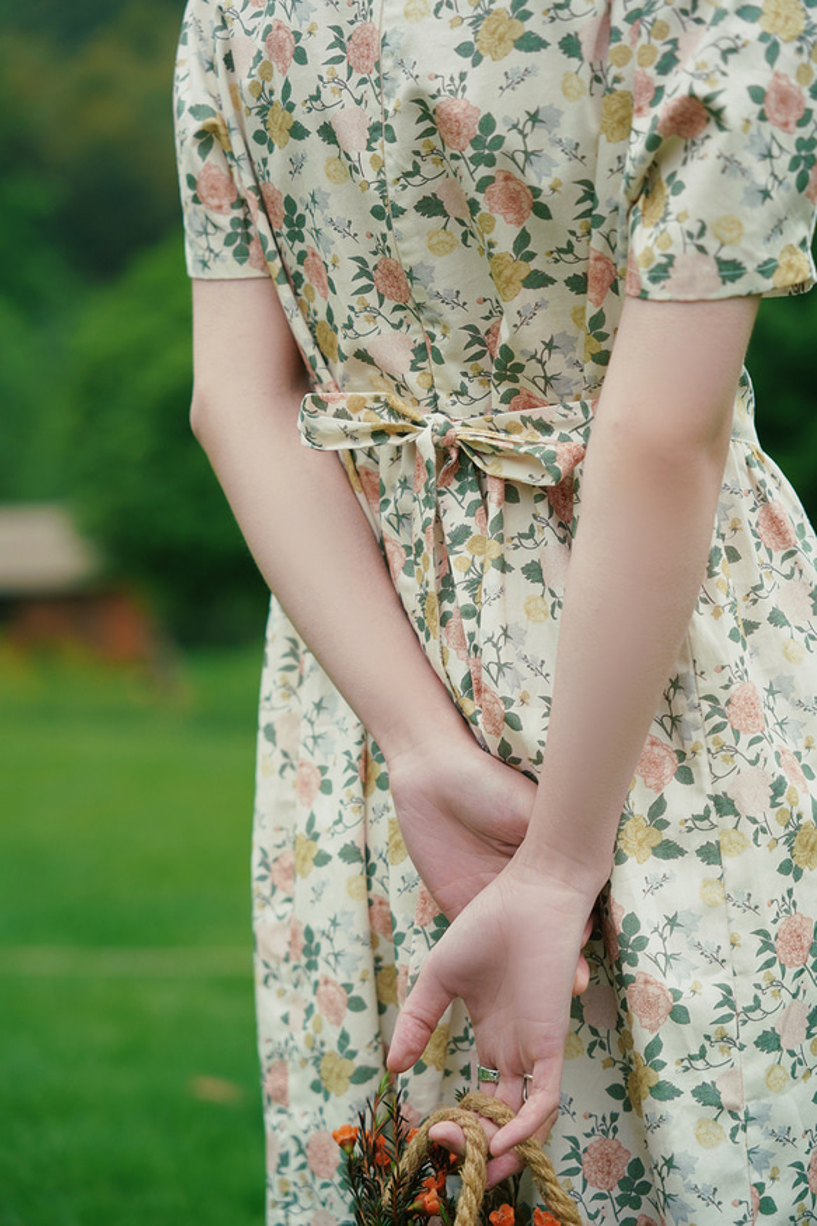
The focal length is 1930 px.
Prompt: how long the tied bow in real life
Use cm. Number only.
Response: 18

